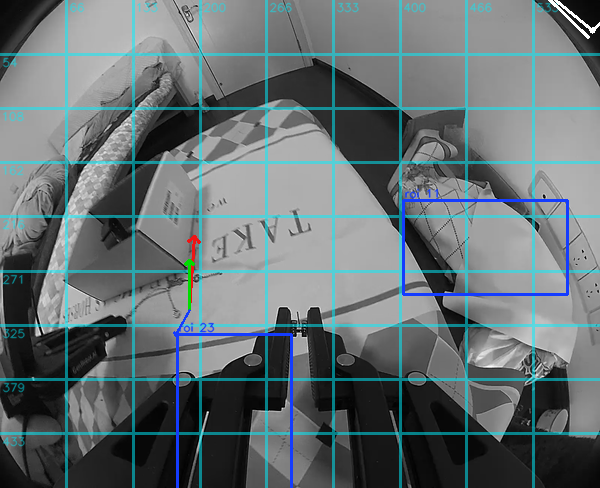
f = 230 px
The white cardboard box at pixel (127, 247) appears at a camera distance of 160 mm.
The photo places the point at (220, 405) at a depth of 50 mm.
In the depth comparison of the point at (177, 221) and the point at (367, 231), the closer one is the point at (367, 231).
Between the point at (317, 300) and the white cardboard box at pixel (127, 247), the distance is 166 mm.
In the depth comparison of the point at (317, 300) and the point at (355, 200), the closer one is the point at (317, 300).
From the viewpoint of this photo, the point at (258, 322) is 167 mm away.
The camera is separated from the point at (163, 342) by 178 mm.
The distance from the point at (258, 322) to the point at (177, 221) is 131 mm.
